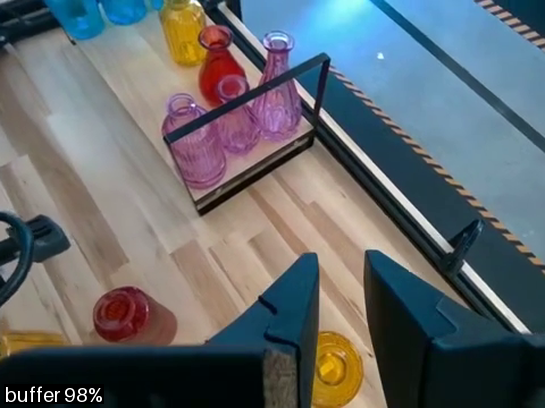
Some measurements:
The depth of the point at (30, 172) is 21 in.
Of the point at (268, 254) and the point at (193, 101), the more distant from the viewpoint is the point at (268, 254).
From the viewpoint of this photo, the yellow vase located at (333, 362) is 14 in away.
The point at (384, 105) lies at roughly 66 in from the camera.
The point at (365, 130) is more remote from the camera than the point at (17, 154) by 41 in.
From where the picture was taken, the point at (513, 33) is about 76 in away.
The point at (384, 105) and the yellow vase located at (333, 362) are 61 in apart.
